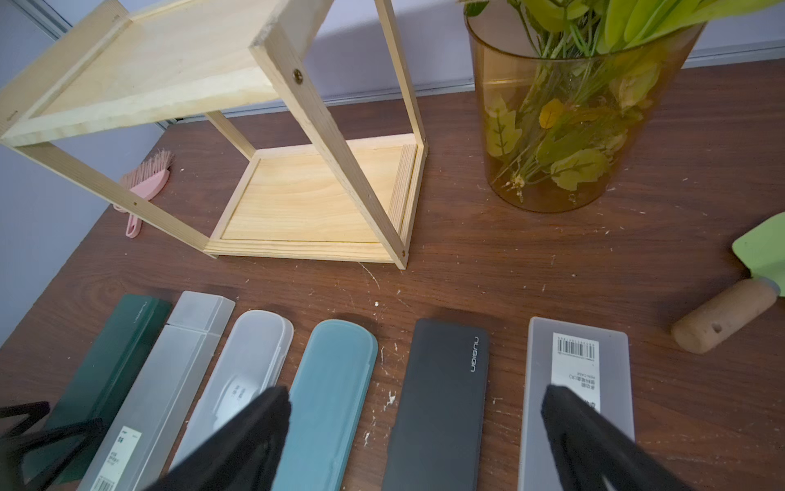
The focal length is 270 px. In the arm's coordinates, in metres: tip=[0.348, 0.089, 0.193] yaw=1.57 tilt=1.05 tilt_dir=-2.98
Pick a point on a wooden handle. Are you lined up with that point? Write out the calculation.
Wooden handle: pixel (704, 328)
Going straight down, the gripper lands at: (457, 421)
Offset right in the picture ≈ 0.184 m
Offset up in the picture ≈ 0.052 m
Picture right, in the arm's axes = (cos(yaw), sin(yaw)) = (cos(1.57), sin(1.57)) = (0.001, 1.000)
Picture up, in the arm's axes = (-sin(yaw), cos(yaw)) = (-1.000, 0.001)
Move = offset right * picture right + offset up * picture up = 0.184 * (0.001, 1.000) + 0.052 * (-1.000, 0.001) = (-0.052, 0.184) m
New position = tip + move = (0.348, 0.089) + (-0.052, 0.184) = (0.296, 0.273) m
Distance to move = sqrt((-0.052)^2 + 0.184^2) = 0.191 m
Lined up (within 0.02 m)? 0.191 >= 0.02, so no
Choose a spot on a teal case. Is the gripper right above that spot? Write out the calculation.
Teal case: pixel (339, 356)
Going straight down, the gripper lands at: (457, 421)
Offset right in the picture ≈ -0.115 m
Offset up in the picture ≈ 0.054 m
Picture right, in the arm's axes = (cos(yaw), sin(yaw)) = (cos(1.57), sin(1.57)) = (0.001, 1.000)
Picture up, in the arm's axes = (-sin(yaw), cos(yaw)) = (-1.000, 0.001)
Move = offset right * picture right + offset up * picture up = -0.115 * (0.001, 1.000) + 0.054 * (-1.000, 0.001) = (-0.054, -0.115) m
New position = tip + move = (0.348, 0.089) + (-0.054, -0.115) = (0.294, -0.026) m
Distance to move = sqrt((-0.054)^2 + (-0.115)^2) = 0.127 m
Lined up (within 0.02 m)? 0.127 >= 0.02, so no
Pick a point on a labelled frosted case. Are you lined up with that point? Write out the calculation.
Labelled frosted case: pixel (249, 363)
Going straight down, the gripper lands at: (457, 421)
Offset right in the picture ≈ -0.230 m
Offset up in the picture ≈ 0.053 m
Picture right, in the arm's axes = (cos(yaw), sin(yaw)) = (cos(1.57), sin(1.57)) = (0.001, 1.000)
Picture up, in the arm's axes = (-sin(yaw), cos(yaw)) = (-1.000, 0.001)
Move = offset right * picture right + offset up * picture up = -0.230 * (0.001, 1.000) + 0.053 * (-1.000, 0.001) = (-0.053, -0.230) m
New position = tip + move = (0.348, 0.089) + (-0.053, -0.230) = (0.295, -0.141) m
Distance to move = sqrt((-0.053)^2 + (-0.230)^2) = 0.236 m
Lined up (within 0.02 m)? 0.236 >= 0.02, so no
